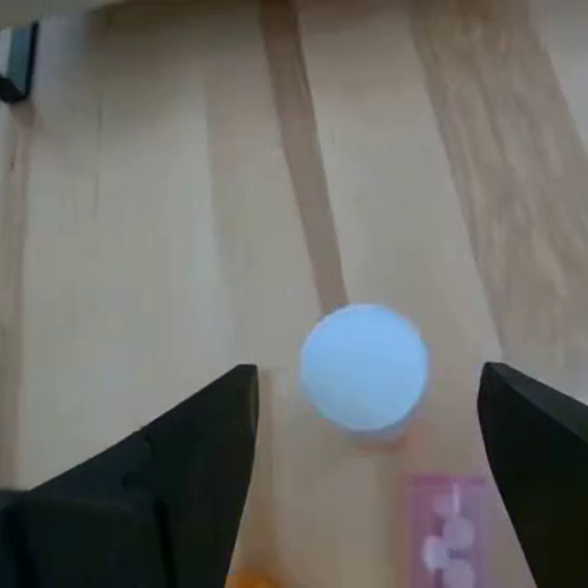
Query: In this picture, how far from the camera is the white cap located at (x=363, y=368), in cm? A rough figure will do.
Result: I'd estimate 10 cm.
